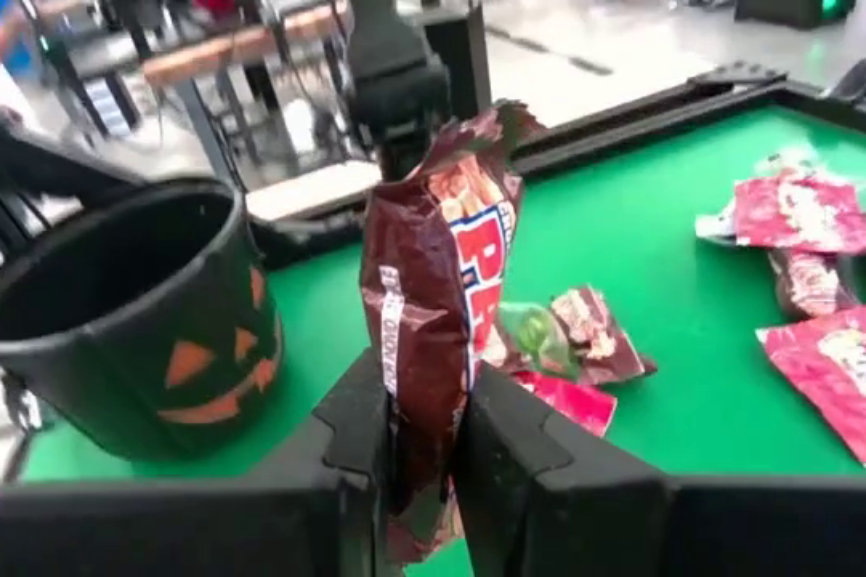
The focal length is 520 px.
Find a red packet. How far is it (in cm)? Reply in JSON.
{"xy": [820, 350], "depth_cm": 27.8}
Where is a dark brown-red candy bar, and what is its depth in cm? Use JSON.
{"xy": [610, 361], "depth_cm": 29.0}
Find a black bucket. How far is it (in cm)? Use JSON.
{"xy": [122, 314], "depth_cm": 24.4}
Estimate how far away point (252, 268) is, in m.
0.311
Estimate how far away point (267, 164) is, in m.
2.440
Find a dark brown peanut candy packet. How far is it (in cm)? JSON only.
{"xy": [443, 215], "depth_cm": 7.8}
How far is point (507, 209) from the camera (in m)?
0.087
